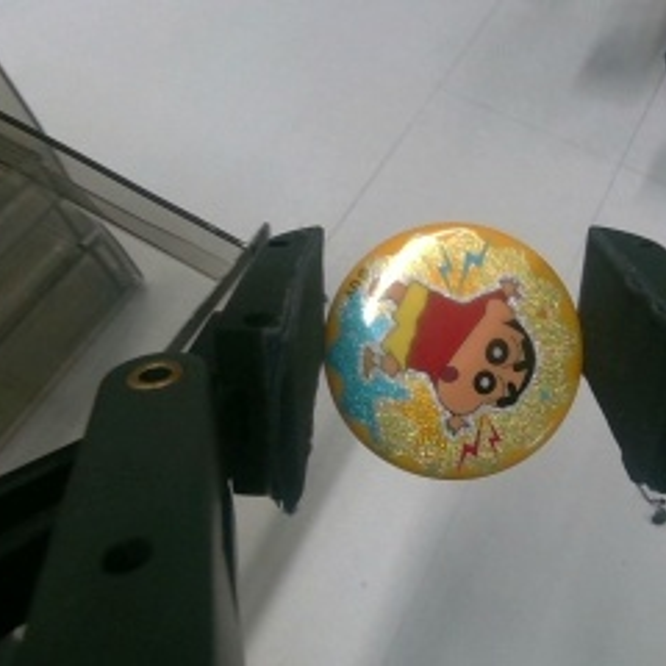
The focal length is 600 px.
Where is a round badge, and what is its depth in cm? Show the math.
Location: (450, 317)
Edge pixels: (326, 349), (581, 349)
Apparent size = 581 − 326 = 255 px
Physical size ≈ 4.1 cm
Depth = focal length × physical size / apparent size = 600 × 4.1 / 255 = 9.6 cm
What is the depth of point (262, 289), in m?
0.087
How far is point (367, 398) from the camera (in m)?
0.094
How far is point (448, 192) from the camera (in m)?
0.255
